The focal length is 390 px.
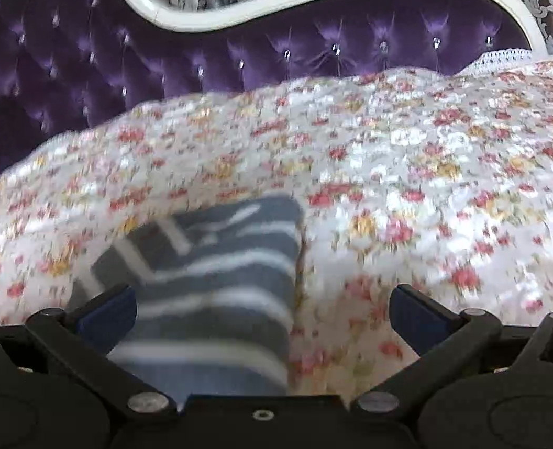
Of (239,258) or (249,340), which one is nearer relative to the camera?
(249,340)

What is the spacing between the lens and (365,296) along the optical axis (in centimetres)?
25.8

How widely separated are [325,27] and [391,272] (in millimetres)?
530

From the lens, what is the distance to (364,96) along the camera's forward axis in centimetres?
56.0

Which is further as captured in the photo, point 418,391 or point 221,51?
point 221,51

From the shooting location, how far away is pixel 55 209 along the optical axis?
442mm

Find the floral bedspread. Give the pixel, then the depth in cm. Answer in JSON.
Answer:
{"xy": [471, 180], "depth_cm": 33.7}

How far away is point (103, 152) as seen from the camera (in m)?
0.578

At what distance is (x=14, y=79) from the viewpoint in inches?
27.92

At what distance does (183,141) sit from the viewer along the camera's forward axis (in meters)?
0.563

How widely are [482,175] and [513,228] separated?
0.079 meters

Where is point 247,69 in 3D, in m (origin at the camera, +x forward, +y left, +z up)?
(0.724, 0.056, 0.302)

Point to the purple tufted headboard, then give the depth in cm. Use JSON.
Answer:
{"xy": [209, 65], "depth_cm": 74.2}

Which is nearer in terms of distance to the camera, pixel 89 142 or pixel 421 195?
pixel 421 195

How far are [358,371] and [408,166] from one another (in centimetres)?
23.8

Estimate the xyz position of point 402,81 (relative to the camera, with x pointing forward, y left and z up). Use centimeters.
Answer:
(56.6, -20.1, 22.2)

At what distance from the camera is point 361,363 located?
0.216 m

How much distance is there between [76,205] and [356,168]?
0.344 m

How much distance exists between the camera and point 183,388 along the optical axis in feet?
0.592
